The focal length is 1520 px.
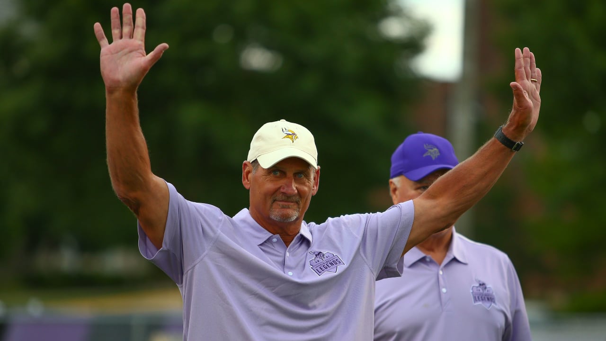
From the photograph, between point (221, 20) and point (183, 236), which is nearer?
point (183, 236)

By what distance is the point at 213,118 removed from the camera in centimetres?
3481

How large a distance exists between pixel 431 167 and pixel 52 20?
92.1 ft

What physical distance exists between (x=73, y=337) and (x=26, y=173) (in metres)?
21.3

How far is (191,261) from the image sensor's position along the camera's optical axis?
605 cm

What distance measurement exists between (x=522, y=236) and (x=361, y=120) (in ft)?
147

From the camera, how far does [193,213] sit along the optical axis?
6.11 m

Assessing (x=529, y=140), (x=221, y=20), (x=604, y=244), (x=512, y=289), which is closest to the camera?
(x=512, y=289)

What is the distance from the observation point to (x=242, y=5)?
33.7 metres

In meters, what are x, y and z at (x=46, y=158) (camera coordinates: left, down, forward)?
(6.42, -0.29, 38.03)

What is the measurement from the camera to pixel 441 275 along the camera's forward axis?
26.0 feet

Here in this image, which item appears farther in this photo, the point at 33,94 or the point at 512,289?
the point at 33,94

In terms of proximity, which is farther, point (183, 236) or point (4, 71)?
point (4, 71)

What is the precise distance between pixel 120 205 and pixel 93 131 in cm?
279

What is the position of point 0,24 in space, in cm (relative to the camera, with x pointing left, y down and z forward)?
(773, -372, 3878)

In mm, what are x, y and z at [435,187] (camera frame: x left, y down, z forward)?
(-584, 74, 6699)

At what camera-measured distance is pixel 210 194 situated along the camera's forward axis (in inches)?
1478

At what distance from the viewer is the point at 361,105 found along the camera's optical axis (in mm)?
36625

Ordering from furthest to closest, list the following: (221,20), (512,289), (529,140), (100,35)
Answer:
1. (529,140)
2. (221,20)
3. (512,289)
4. (100,35)

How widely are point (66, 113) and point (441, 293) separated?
30122 millimetres

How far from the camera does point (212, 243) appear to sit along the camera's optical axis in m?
6.13

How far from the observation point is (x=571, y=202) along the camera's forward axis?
37437mm

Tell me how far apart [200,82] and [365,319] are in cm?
3001
